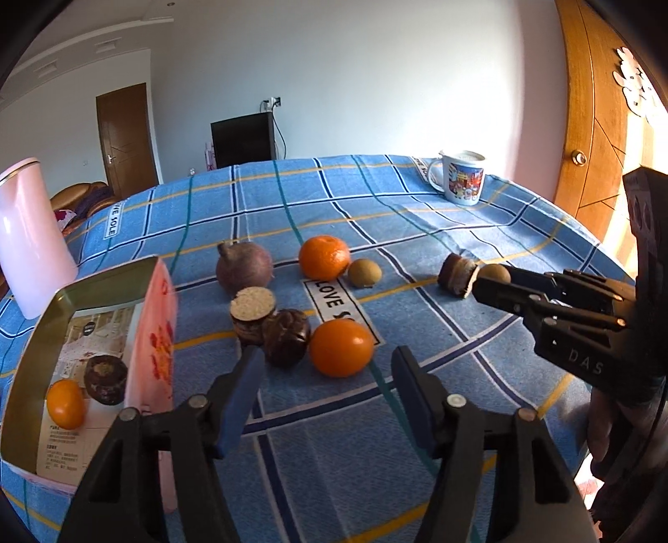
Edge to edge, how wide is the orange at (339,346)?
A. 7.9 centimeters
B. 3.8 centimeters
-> B.
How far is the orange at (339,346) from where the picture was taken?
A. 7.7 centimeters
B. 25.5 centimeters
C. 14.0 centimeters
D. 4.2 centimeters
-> C.
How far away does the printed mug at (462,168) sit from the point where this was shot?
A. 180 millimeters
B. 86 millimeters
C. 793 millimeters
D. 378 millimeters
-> D.
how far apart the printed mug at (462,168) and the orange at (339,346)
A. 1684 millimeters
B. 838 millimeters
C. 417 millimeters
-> C.
